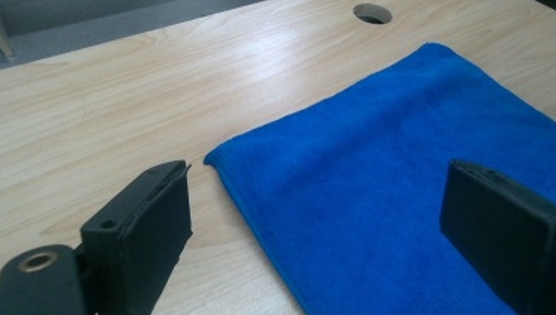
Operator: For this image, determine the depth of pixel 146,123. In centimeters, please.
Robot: Close to 26.4 centimeters.
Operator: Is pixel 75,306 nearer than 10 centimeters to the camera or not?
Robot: Yes
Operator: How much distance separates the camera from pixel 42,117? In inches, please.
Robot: I'd estimate 10.2 inches.
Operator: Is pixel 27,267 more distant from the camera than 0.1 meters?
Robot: No
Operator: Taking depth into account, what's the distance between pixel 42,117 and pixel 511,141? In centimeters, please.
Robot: approx 39.4 centimeters
